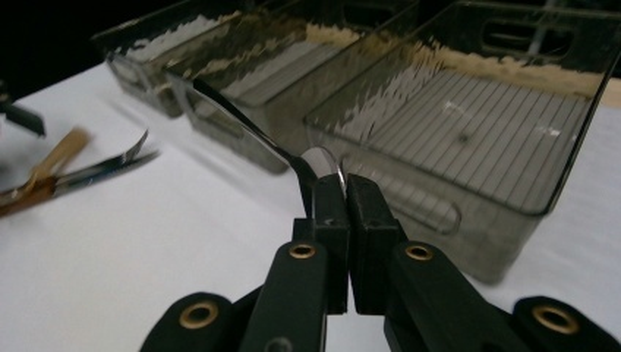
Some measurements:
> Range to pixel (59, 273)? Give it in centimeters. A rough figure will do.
Pixel (59, 273) sits about 26 cm away.
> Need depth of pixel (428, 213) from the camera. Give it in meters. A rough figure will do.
The camera is 0.19 m from pixel (428, 213).
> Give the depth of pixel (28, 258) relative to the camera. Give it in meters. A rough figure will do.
0.27 m or so.
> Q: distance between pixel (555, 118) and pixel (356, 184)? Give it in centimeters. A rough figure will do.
About 31 cm apart.
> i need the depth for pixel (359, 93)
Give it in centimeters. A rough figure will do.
That's 27 cm.
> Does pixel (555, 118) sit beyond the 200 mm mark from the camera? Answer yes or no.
yes
